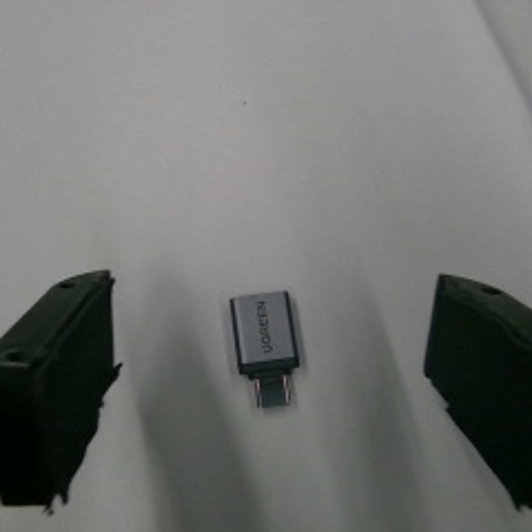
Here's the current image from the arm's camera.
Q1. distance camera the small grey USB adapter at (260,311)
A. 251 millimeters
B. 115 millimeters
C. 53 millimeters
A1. B. 115 millimeters

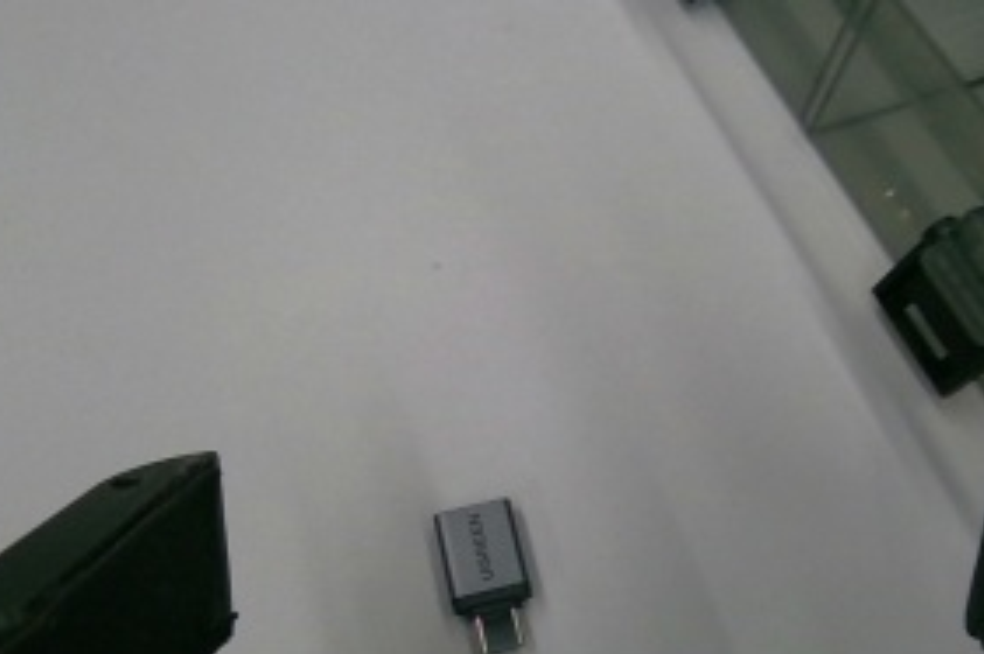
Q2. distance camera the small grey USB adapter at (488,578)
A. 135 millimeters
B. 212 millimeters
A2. A. 135 millimeters

